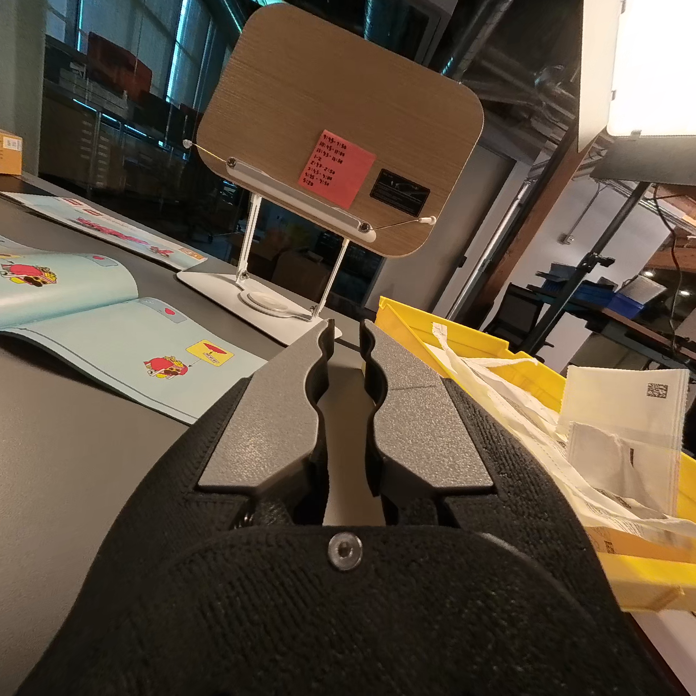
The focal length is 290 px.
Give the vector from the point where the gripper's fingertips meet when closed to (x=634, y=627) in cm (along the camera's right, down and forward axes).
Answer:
(19.1, 20.0, 4.2)

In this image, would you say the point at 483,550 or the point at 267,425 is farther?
the point at 267,425

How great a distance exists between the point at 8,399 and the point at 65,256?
161 millimetres

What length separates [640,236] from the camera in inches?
171.43

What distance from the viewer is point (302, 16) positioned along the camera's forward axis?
0.379m

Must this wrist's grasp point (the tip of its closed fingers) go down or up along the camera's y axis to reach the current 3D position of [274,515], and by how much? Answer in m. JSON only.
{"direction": "down", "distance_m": 0.047}

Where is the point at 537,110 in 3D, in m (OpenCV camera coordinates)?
(1.873, -2.350, 2.888)

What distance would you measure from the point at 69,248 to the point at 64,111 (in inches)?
148.24

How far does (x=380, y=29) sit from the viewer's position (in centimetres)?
312.5

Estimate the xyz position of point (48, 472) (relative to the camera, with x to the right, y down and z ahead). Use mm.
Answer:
(-140, 58, 136)

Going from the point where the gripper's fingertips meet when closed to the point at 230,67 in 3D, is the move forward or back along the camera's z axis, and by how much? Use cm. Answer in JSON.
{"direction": "forward", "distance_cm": 23.2}

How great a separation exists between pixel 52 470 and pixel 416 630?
7.03 inches

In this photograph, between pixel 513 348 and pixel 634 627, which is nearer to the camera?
pixel 634 627

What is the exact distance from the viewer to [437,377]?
96mm

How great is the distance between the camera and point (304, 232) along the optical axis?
4.129m

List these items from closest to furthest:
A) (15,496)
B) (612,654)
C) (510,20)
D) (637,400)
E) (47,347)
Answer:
(612,654), (15,496), (47,347), (637,400), (510,20)

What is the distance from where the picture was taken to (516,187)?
360.5cm

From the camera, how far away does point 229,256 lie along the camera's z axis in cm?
304.1

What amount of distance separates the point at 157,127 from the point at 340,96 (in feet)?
14.669

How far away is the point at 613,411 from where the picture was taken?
0.824 ft

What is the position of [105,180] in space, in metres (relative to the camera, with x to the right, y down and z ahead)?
(-2.529, -1.743, 3.042)

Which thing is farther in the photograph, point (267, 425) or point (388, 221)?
point (388, 221)

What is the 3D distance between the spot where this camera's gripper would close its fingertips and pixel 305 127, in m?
0.364

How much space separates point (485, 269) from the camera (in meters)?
2.774

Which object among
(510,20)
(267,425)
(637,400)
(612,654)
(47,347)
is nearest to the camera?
(612,654)

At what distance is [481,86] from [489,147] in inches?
30.35

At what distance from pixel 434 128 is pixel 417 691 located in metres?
0.482
